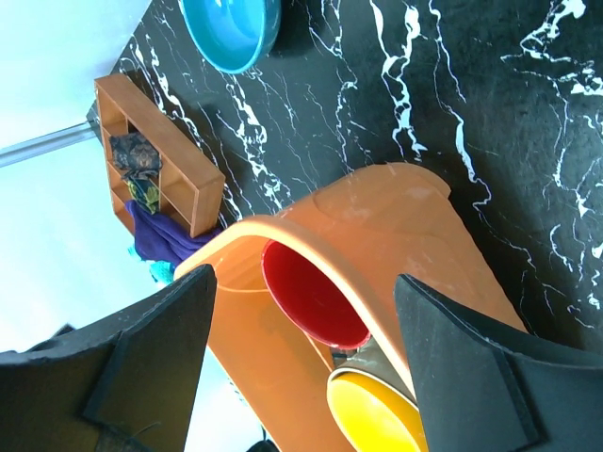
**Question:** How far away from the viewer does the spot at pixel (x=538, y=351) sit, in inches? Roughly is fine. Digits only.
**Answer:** 3

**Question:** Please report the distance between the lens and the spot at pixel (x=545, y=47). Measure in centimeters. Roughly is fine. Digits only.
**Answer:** 23

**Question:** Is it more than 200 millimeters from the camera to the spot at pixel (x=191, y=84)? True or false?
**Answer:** True

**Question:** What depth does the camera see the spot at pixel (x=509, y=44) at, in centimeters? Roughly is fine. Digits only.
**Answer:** 24

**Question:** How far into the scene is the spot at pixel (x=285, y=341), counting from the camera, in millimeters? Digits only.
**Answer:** 453

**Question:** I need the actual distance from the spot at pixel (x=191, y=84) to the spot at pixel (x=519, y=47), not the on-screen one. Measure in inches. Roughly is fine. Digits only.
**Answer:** 15

